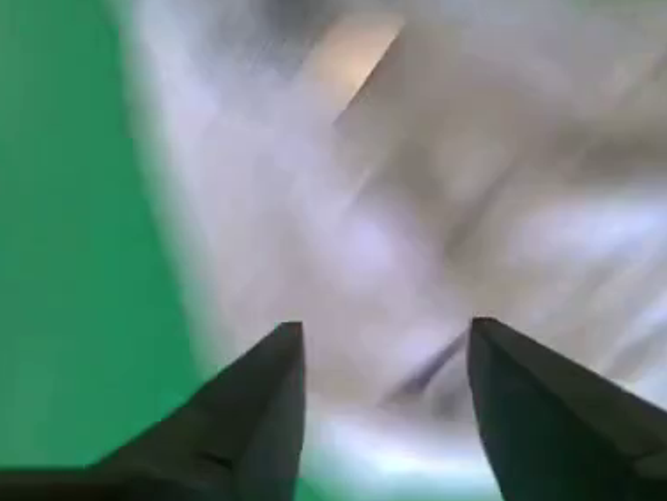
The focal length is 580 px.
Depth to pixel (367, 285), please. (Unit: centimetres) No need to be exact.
27
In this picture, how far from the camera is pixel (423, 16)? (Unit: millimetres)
283
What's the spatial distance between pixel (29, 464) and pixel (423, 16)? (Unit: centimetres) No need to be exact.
30
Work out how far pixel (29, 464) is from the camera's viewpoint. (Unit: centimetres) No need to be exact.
28
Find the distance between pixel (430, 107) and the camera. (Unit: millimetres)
276
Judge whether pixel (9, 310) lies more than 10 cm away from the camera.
yes
